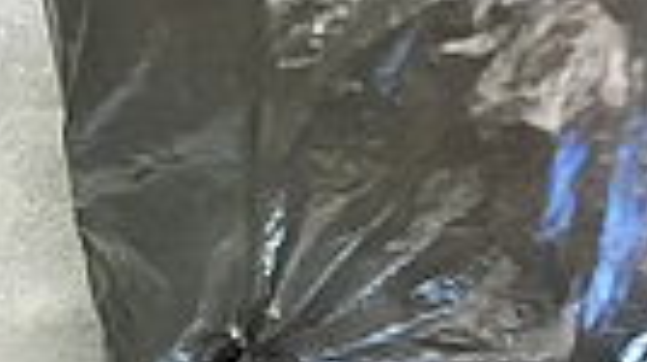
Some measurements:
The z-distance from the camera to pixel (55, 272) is 0.214 meters.
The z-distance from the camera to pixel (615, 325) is 0.128 meters.
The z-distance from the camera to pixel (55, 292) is 0.215 meters.
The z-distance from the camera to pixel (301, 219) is 0.120 meters.
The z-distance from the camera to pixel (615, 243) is 0.122 meters.
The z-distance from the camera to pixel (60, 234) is 0.213 meters.
